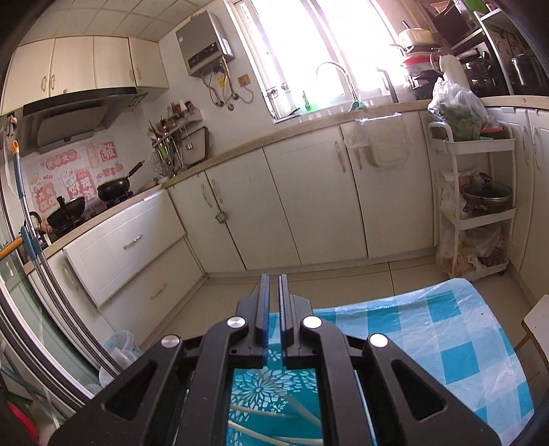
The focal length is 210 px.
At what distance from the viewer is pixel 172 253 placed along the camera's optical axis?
1.227 metres

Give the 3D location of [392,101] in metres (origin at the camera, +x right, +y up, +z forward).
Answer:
(0.783, 0.852, 1.041)

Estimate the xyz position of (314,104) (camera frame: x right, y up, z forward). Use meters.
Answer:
(0.277, 0.865, 1.256)

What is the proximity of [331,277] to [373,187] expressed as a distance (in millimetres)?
525

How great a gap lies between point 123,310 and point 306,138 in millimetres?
1238

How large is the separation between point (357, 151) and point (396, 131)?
0.218 metres

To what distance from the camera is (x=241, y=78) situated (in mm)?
1256

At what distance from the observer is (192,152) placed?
1.506m

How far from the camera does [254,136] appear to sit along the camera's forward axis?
143.7 centimetres

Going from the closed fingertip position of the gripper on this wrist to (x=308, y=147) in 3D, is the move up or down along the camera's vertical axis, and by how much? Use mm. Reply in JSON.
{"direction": "up", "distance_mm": 396}

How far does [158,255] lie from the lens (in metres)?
1.105

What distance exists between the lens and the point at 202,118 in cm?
147.5

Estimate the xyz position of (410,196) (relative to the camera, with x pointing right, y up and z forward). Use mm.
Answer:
(606, 151, 793)

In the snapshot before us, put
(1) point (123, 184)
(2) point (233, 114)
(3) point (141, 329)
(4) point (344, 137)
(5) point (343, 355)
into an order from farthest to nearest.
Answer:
(2) point (233, 114) → (1) point (123, 184) → (3) point (141, 329) → (4) point (344, 137) → (5) point (343, 355)

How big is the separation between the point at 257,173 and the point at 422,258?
972mm

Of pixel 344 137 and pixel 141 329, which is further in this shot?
pixel 141 329

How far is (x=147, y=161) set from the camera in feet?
5.384

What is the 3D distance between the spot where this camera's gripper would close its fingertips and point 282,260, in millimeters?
1075

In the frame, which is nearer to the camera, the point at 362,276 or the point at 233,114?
the point at 362,276

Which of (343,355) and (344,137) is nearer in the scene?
(343,355)

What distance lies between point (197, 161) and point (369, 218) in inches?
50.86

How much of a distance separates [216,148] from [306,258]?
1109 mm

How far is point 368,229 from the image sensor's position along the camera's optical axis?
3.078ft

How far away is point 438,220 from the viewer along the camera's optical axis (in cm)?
78.0

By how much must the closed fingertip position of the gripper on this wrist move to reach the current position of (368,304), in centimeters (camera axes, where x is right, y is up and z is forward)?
(16.6, -9.5, 20.2)

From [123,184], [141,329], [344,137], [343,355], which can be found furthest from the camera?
[123,184]

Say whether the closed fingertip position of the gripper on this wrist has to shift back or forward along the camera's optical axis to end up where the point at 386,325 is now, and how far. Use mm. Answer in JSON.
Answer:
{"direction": "forward", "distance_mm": 150}
